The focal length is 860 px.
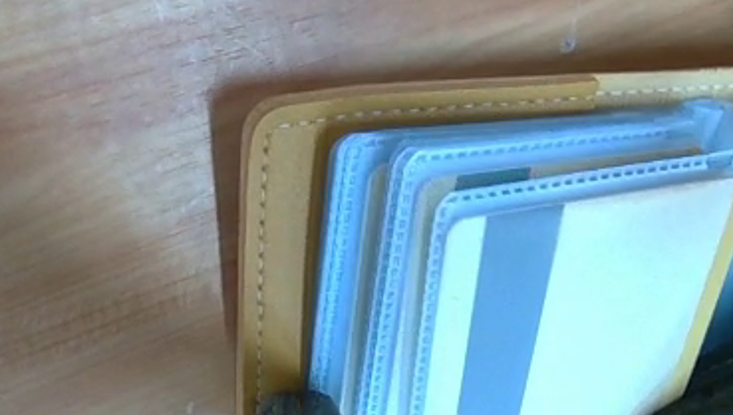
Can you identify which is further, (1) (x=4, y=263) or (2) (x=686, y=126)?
(2) (x=686, y=126)

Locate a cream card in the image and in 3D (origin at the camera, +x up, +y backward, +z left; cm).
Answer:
(608, 350), at (-2.5, -15.0, -4.2)

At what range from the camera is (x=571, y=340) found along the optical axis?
0.146 metres

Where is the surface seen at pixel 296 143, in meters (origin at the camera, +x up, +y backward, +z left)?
(0.009, -0.128, 0.010)

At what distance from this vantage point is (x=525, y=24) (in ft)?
0.480

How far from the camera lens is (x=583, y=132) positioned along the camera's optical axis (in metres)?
0.134

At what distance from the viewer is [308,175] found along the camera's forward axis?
0.426ft

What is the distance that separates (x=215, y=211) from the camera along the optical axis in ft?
0.430

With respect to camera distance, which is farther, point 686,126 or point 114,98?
point 686,126

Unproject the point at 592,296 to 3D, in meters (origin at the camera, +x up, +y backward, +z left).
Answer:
(-0.015, -0.143, -0.037)

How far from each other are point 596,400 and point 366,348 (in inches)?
1.89

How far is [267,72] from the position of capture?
12.8cm

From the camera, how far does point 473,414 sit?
14.7 centimetres

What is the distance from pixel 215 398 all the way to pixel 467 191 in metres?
0.055

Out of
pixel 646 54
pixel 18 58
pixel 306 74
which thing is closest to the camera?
pixel 18 58

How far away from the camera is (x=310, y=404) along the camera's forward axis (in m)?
0.132
